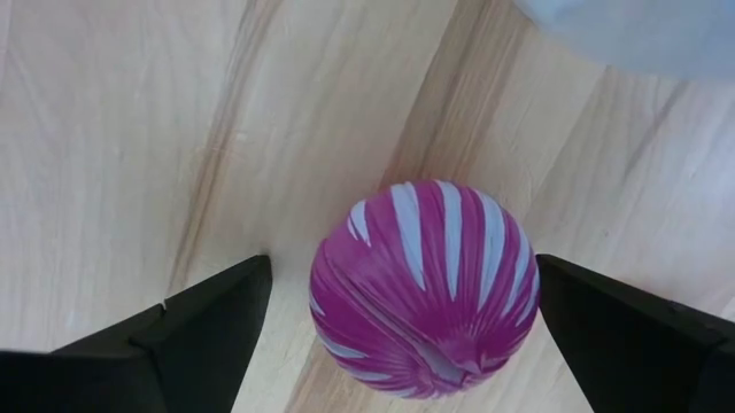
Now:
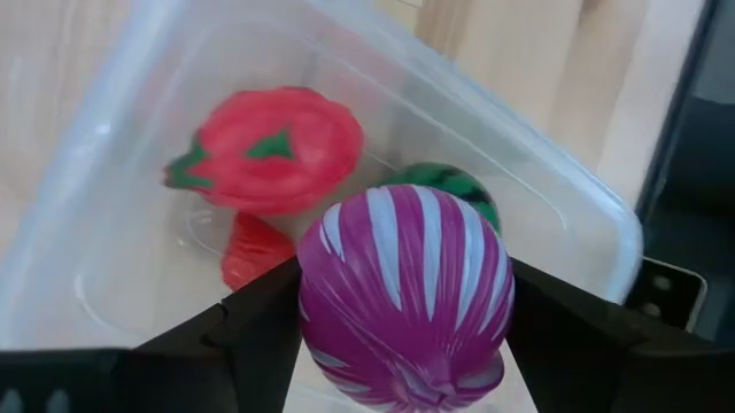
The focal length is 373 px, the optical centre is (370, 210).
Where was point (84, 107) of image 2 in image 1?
out of view
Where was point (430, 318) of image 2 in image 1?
moved
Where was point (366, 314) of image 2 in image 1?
moved
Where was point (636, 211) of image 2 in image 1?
out of view
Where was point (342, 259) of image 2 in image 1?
moved
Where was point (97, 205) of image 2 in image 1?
out of view
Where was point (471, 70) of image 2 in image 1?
out of view
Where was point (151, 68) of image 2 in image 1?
out of view
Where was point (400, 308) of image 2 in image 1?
moved
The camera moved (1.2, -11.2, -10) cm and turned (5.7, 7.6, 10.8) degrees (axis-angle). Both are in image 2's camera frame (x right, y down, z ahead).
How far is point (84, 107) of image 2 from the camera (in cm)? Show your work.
Same point in image 1: out of view, so can't triangulate
Estimated depth: about 14.9 cm
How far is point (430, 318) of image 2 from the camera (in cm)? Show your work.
Same point in image 1: it moved, so can't triangulate
Estimated depth: about 7.9 cm
